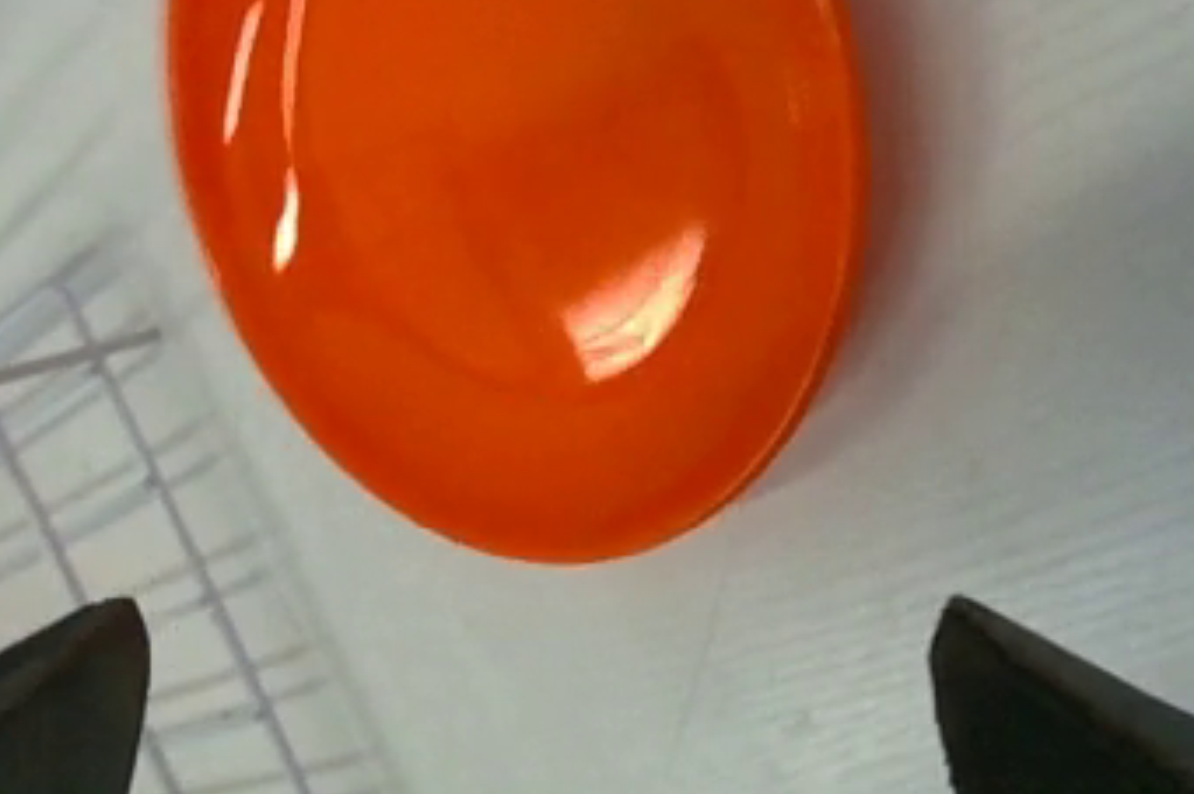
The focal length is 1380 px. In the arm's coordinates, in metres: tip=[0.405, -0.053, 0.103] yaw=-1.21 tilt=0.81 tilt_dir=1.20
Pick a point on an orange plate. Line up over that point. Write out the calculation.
Orange plate: at (519, 117)
Spot straight below the gripper: (888, 357)
Gap right in the image ≈ -0.066 m
Gap up in the image ≈ 0.032 m
Image right, in the arm's axes = (cos(yaw), sin(yaw)) = (cos(-1.21), sin(-1.21)) = (0.353, -0.936)
Image up, in the arm's axes = (-sin(yaw), cos(yaw)) = (0.936, 0.353)
Move = gap right * image right + gap up * image up = -0.066 * (0.353, -0.936) + 0.032 * (0.936, 0.353) = (0.007, 0.073) m
Target = tip + move = (0.405, -0.053) + (0.007, 0.073) = (0.412, 0.020) m
Distance to move = sqrt(0.007^2 + 0.073^2) = 0.073 m
Already lined up (within 0.02 m)? 0.073 >= 0.02, so no
